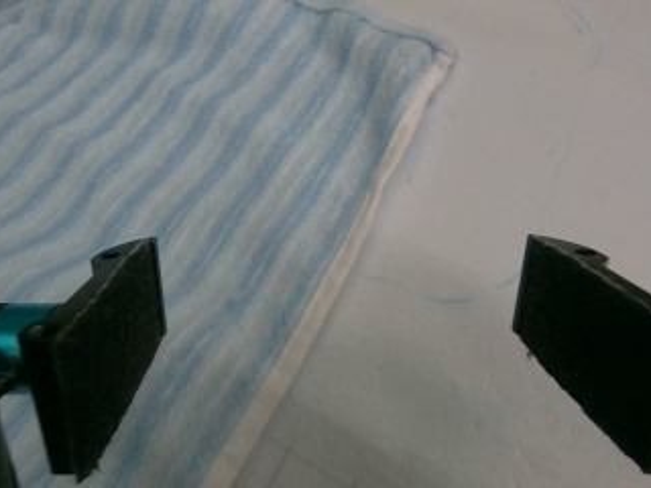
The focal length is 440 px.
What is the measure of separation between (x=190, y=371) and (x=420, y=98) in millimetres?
141

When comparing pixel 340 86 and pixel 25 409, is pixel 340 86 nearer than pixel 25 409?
No

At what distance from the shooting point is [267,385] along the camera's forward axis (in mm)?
131

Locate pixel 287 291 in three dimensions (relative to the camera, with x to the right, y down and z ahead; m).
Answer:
(-0.013, 0.016, 0.146)

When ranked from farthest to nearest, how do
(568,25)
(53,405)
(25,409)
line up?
1. (568,25)
2. (25,409)
3. (53,405)

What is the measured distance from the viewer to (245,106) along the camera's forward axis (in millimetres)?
187

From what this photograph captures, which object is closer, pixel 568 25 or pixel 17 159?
pixel 17 159

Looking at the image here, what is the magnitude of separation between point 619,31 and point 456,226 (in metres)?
0.14

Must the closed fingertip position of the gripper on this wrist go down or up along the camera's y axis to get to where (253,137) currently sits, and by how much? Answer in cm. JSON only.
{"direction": "up", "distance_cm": 5.0}

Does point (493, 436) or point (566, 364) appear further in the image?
point (493, 436)

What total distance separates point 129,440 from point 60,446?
6.7cm

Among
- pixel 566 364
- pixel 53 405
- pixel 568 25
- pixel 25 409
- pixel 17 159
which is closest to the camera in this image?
pixel 53 405

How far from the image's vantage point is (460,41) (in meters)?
0.21

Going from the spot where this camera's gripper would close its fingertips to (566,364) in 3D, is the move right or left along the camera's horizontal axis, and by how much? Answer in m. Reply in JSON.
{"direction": "right", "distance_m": 0.046}

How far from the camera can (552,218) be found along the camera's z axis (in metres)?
0.16

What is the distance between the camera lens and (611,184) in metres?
0.17

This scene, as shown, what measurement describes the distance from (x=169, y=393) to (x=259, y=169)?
87 mm

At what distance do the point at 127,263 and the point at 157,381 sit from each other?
61 mm

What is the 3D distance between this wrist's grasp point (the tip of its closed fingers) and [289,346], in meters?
0.04

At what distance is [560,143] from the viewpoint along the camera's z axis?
0.587ft

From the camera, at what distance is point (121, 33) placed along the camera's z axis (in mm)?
212

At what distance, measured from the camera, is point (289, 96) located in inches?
7.48

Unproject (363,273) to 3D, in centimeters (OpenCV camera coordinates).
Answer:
(1.2, 1.0, 15.0)

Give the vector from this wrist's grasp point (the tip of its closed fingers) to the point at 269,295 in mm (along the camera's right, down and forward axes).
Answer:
(-19, 11, 32)

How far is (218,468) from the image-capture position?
0.12 meters

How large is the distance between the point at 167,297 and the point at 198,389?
0.03 meters

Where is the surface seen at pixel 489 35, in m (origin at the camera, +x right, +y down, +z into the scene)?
(0.076, -0.097, 0.211)
